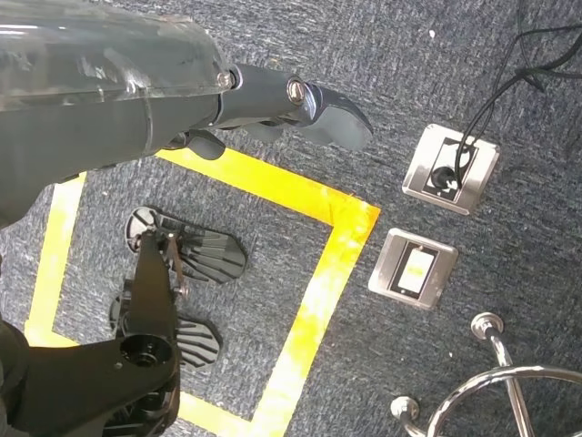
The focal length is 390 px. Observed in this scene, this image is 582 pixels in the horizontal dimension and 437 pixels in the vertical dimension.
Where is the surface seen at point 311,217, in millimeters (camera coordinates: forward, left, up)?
(684, -34, 2)

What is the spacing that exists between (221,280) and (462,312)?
1.381ft

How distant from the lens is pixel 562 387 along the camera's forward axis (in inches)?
26.51

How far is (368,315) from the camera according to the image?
27.59 inches

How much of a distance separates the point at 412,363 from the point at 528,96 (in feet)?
1.554

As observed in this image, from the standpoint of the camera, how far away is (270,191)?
686 millimetres

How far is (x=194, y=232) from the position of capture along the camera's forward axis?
70.8cm

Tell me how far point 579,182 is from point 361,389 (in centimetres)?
49.4

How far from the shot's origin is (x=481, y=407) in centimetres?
70.0

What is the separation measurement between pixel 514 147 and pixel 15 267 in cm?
98.2

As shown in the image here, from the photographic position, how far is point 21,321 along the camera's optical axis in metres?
0.843

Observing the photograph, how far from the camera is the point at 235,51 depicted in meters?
0.649

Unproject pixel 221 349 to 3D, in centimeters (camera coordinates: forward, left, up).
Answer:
(76.1, 13.7, -25.5)

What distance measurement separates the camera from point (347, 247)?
2.244 feet

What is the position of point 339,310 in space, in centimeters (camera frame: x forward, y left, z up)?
(70.7, -8.5, -16.5)

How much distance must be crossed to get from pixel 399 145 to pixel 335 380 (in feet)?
1.438

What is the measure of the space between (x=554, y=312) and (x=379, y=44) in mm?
513

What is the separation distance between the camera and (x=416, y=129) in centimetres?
63.1
